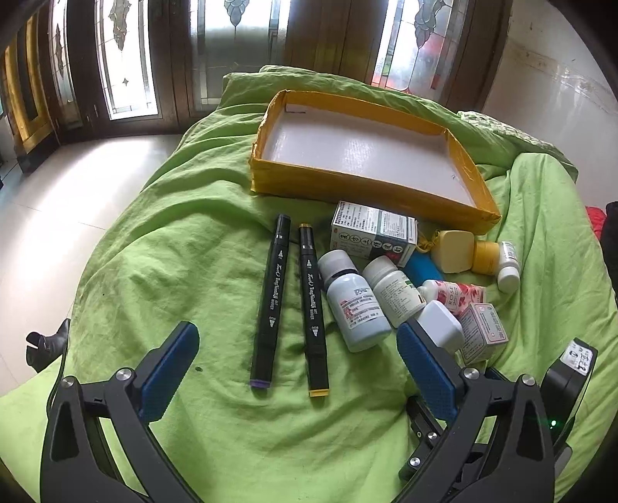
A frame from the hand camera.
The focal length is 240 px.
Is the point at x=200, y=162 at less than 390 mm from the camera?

yes

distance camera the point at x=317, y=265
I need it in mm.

195

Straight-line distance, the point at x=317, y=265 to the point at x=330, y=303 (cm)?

3.4

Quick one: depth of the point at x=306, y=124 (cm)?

34.1

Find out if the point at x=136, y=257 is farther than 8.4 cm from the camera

yes

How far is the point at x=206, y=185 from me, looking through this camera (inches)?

9.3

